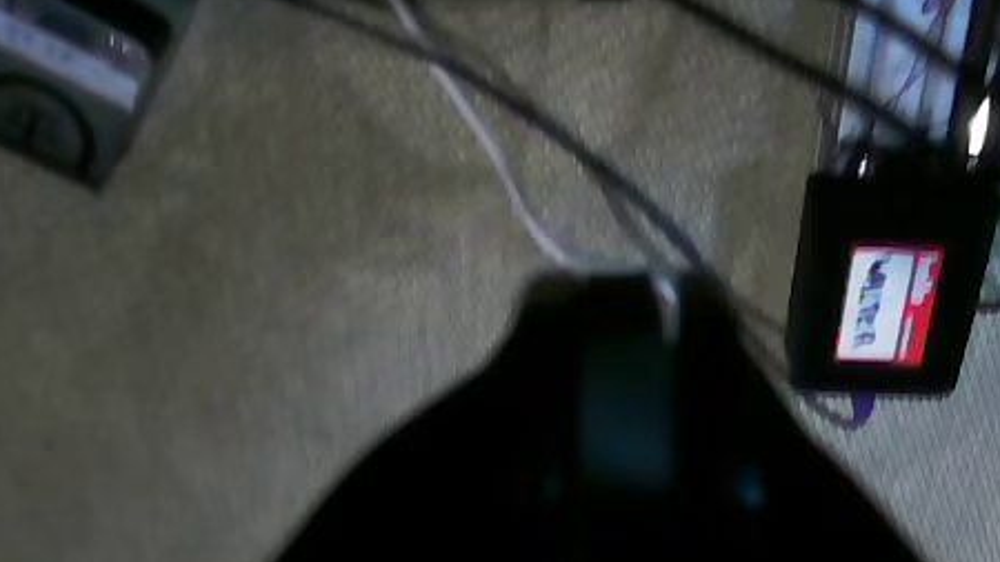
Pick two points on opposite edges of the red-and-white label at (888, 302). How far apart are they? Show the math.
True span ≈ 6.6 cm
Opposite edges: (879, 362), (898, 246)
Span in the image = √((898 − 879)² + (362 − 246)²) = 118 px
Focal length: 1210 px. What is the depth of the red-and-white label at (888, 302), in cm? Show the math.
Distance = focal length × true span ÷ span in the image = 1210 × 6.6 ÷ 118 = 67.7 cm
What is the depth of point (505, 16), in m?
0.648
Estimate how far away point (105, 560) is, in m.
0.890
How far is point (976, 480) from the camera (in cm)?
83.2
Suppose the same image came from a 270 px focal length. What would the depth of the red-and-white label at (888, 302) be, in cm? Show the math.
Distance = focal length × true span ÷ span in the image = 270 × 6.6 ÷ 118 = 15.1 cm
